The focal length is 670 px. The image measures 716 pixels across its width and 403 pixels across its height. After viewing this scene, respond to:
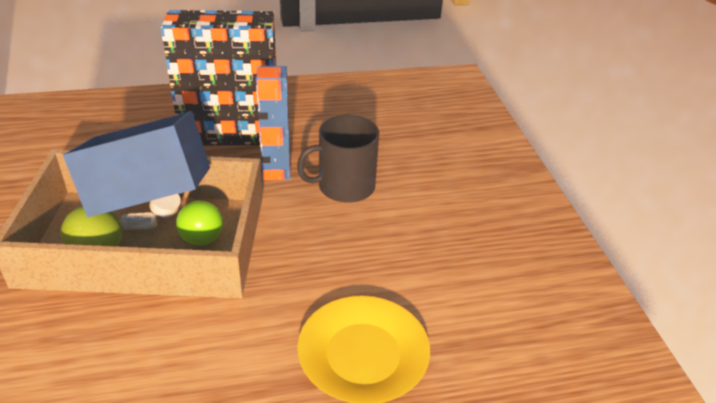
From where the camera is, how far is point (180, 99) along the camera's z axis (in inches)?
41.30

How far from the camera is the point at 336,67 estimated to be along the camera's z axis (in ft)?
8.732

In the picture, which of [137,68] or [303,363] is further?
[137,68]

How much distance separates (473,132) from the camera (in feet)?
3.842

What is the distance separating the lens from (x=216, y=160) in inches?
37.65

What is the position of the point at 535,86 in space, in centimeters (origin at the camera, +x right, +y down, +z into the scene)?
(69.7, -44.9, 260.8)

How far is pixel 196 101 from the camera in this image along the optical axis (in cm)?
105.2

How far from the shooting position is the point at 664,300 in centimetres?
177.5

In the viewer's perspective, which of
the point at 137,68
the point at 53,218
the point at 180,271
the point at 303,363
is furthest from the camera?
the point at 137,68

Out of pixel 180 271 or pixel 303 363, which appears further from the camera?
pixel 180 271

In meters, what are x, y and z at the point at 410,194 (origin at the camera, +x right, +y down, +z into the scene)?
(0.081, -0.011, 1.033)

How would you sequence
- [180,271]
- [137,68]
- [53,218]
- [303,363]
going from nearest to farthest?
[303,363], [180,271], [53,218], [137,68]

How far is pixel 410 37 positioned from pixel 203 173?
2.153 m

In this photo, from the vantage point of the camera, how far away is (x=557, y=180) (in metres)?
2.156

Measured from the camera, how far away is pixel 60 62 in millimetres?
2604

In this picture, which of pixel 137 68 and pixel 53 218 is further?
pixel 137 68

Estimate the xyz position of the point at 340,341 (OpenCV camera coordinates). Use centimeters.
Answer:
(-2.1, 16.9, 80.8)

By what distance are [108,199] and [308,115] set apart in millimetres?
449

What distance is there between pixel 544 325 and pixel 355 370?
0.830 feet

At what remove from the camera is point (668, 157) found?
7.468 ft

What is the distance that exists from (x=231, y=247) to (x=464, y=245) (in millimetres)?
329

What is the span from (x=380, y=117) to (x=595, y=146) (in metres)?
1.364

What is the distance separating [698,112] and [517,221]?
1880mm
